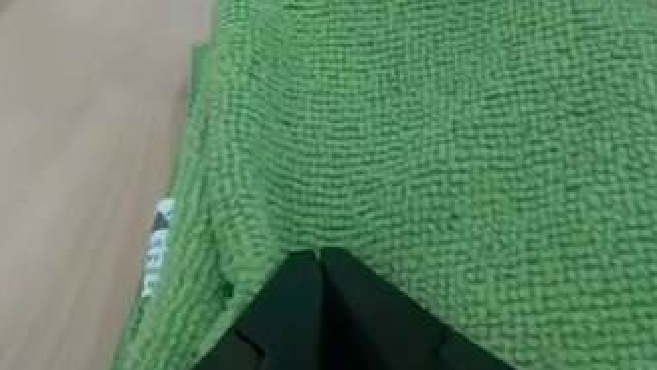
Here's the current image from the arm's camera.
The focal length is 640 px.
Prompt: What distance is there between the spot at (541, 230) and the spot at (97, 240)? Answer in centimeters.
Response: 8.8 cm

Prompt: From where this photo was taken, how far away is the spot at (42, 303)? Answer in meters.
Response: 0.122 m, roughly.

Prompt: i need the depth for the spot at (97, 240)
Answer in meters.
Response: 0.132 m or so.

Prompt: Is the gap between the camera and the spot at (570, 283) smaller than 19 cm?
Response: Yes

